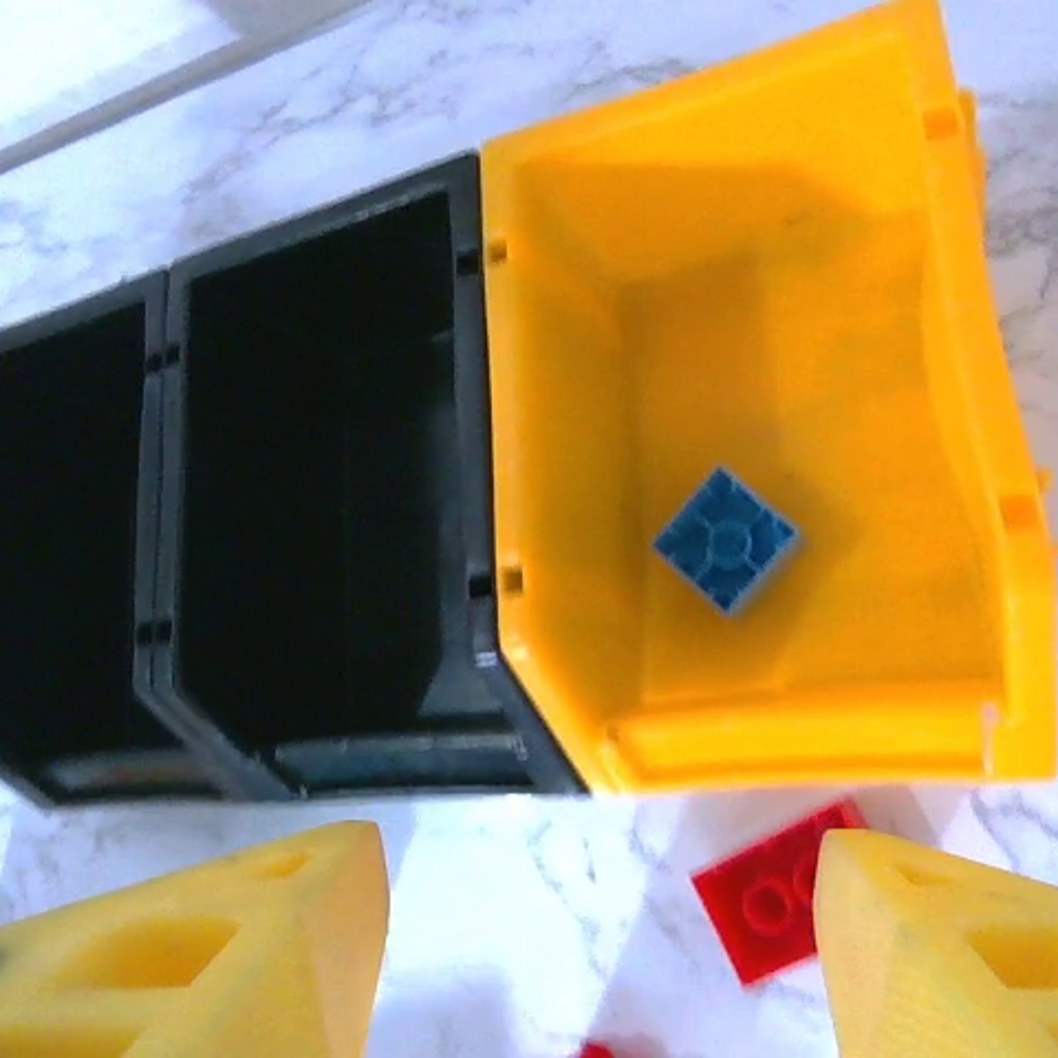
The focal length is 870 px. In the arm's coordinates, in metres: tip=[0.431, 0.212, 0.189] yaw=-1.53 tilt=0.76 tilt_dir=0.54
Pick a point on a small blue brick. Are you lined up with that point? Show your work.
Small blue brick: pixel (726, 538)
Spot straight below the gripper: (839, 791)
Gap right in the picture ≈ -0.029 m
Gap up in the picture ≈ 0.070 m
Picture right, in the arm's axes = (cos(yaw), sin(yaw)) = (cos(-1.53), sin(-1.53)) = (0.041, -0.999)
Picture up, in the arm's axes = (-sin(yaw), cos(yaw)) = (0.999, 0.041)
Move = gap right × picture right + gap up × picture up = -0.029 × (0.041, -0.999) + 0.070 × (0.999, 0.041) = (0.069, 0.032) m
Goal = tip + move = (0.431, 0.212) + (0.069, 0.032) = (0.500, 0.244) m
Length of the move = √(0.069² + 0.032²) = 0.076 m
Lined up (within 0.02 m)? 0.076 ≥ 0.02, so no
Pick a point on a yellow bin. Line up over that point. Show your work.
Yellow bin: pixel (737, 276)
Spot straight below the gripper: (839, 791)
Gap right in the picture ≈ -0.026 m
Gap up in the picture ≈ 0.160 m
Picture right, in the arm's axes = (cos(yaw), sin(yaw)) = (cos(-1.53), sin(-1.53)) = (0.041, -0.999)
Picture up, in the arm's axes = (-sin(yaw), cos(yaw)) = (0.999, 0.041)
Move = gap right × picture right + gap up × picture up = -0.026 × (0.041, -0.999) + 0.160 × (0.999, 0.041) = (0.159, 0.033) m
Goal = tip + move = (0.431, 0.212) + (0.159, 0.033) = (0.590, 0.245) m
Length of the move = √(0.159² + 0.033²) = 0.162 m
Already lined up (within 0.02 m)? 0.162 ≥ 0.02, so no
